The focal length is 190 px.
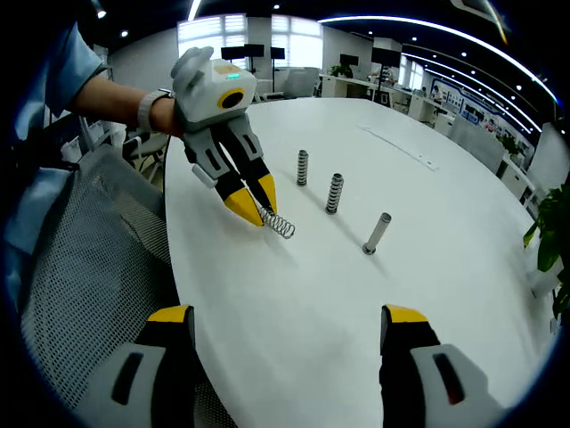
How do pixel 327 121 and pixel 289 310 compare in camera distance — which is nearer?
pixel 289 310

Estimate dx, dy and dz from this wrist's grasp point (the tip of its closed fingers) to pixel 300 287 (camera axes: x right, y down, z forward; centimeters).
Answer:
(0.9, 0.8, 6.4)

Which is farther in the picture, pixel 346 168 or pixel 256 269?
pixel 346 168

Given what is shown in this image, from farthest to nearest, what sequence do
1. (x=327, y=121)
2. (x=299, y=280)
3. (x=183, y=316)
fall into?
(x=327, y=121)
(x=299, y=280)
(x=183, y=316)

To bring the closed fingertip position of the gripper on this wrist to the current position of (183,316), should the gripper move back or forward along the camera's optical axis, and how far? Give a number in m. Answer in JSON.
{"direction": "back", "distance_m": 0.052}

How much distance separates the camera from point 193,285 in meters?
0.185

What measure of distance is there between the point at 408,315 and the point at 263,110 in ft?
2.580

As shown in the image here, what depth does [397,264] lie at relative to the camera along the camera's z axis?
0.204m

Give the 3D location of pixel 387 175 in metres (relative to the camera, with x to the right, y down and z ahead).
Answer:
(0.205, -0.094, 0.341)

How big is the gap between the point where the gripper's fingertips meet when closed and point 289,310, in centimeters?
5.3

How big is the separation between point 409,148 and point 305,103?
52.3 cm

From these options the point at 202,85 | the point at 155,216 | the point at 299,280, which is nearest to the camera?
the point at 202,85

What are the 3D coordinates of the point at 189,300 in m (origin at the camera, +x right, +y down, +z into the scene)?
(-0.108, 0.087, 0.172)

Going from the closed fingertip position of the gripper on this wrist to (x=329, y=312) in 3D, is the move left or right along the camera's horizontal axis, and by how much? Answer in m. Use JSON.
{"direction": "right", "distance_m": 0.037}

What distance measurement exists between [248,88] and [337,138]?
0.363 m

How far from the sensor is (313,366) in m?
0.132

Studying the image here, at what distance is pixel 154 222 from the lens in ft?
0.903

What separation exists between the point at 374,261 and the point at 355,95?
14.199 ft

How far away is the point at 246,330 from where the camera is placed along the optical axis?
0.512ft

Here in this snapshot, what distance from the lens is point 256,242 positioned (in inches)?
9.01

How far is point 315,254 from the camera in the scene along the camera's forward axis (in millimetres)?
217

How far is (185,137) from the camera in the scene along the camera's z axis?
0.161m

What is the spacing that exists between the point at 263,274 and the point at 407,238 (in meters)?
0.204

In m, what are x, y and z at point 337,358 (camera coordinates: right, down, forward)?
(0.046, 0.127, 0.137)

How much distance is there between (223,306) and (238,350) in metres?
0.050

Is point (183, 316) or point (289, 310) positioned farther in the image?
point (289, 310)

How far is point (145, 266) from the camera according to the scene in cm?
19.9
